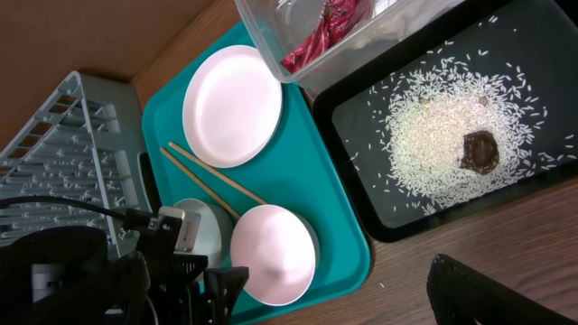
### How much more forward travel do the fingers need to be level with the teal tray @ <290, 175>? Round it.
That'd be 29 cm.

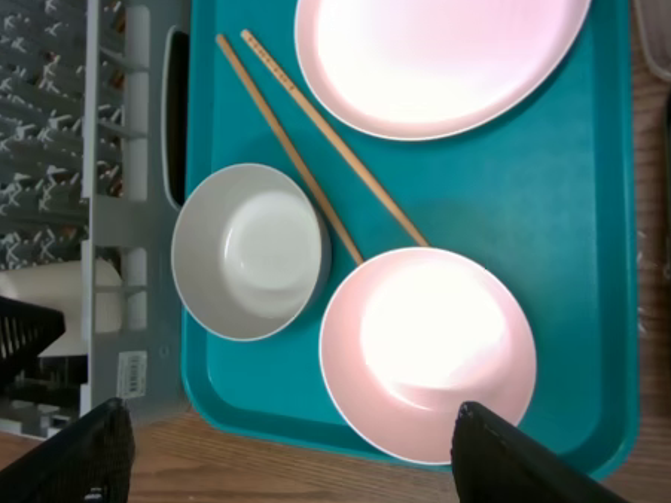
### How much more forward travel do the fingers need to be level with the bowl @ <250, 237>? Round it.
That'd be 27 cm.

